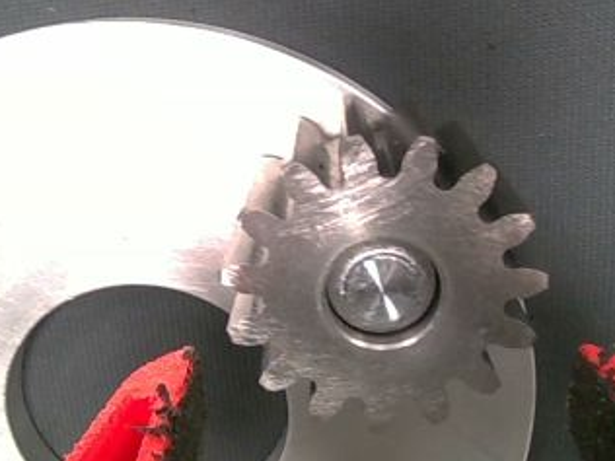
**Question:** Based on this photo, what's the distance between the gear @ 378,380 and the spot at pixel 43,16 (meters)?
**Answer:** 0.081 m

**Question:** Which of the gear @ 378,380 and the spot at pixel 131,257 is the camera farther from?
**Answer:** The spot at pixel 131,257

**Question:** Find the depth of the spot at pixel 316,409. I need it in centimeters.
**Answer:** 9.9 cm

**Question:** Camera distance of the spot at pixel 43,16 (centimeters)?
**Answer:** 12.5 cm

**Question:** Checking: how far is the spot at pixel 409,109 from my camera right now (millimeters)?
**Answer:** 128 mm

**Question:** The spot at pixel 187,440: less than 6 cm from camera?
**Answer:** Nope

